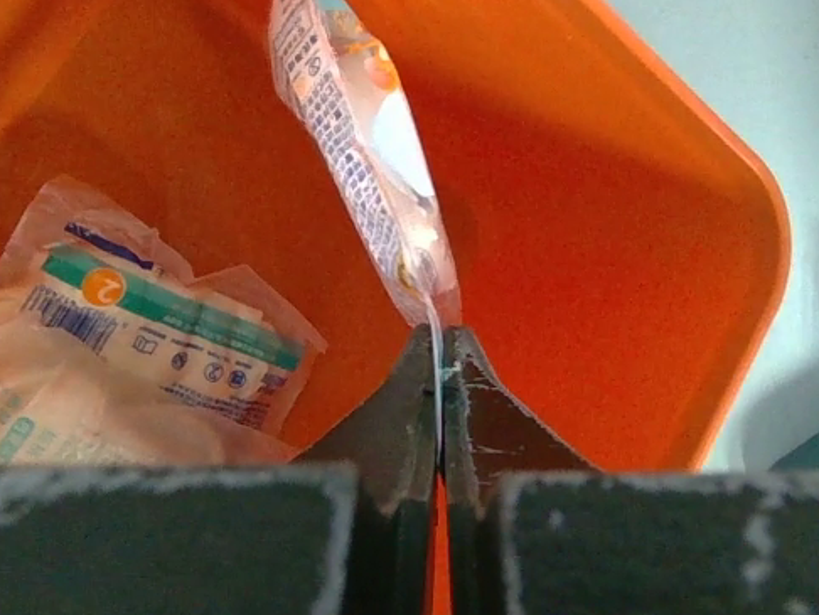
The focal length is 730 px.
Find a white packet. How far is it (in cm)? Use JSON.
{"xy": [334, 73], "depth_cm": 11.7}
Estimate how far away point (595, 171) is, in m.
0.187
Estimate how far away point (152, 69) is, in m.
0.207
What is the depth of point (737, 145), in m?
0.149
